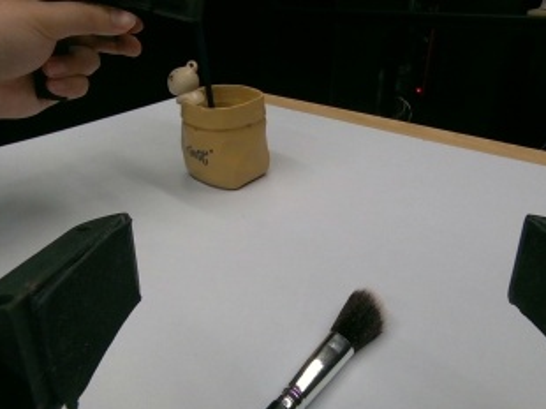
- In this image, is the small tan pot narrower than 4 inches?
= Yes
- Which is at less depth: the small tan pot or the brush?
= brush
